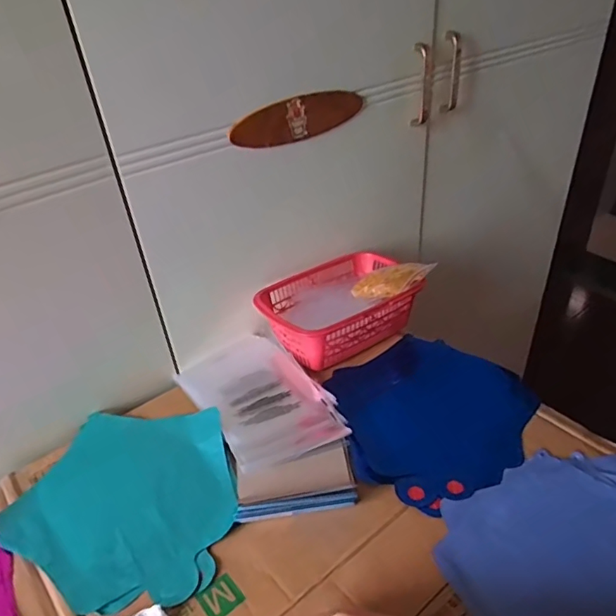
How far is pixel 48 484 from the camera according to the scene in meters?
0.574

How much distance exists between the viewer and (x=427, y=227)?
1.314 meters

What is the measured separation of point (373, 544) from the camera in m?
0.473

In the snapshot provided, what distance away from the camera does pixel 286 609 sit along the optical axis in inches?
17.05

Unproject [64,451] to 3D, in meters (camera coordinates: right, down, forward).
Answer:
(-0.284, 0.171, 0.616)

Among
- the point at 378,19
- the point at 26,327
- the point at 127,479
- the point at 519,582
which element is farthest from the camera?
the point at 378,19

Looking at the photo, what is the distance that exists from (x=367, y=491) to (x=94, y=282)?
1.395ft

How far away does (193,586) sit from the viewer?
1.493 feet

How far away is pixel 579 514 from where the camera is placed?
1.643 feet

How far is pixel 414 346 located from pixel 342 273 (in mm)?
160

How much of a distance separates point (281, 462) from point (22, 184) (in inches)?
17.59

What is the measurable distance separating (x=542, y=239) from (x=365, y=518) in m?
0.938

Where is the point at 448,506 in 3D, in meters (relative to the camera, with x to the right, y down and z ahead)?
(0.139, 0.197, 0.503)

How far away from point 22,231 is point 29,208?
28mm

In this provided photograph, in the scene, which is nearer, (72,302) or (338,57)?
(72,302)

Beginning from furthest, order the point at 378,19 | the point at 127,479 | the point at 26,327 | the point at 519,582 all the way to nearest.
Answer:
1. the point at 378,19
2. the point at 26,327
3. the point at 127,479
4. the point at 519,582

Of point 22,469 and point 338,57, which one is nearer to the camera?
point 22,469

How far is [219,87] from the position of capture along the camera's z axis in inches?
32.49

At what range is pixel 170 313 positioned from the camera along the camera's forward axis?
28.03 inches

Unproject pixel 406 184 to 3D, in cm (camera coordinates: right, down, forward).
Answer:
(15.6, -18.9, 84.4)

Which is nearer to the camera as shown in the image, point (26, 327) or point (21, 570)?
point (21, 570)

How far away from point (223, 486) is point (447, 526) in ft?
0.754

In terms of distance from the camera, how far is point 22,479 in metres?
0.586
